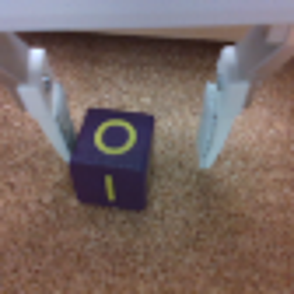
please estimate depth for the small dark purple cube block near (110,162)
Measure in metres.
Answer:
I'd estimate 0.162 m.
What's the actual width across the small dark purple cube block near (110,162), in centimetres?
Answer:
3.4 cm or so.
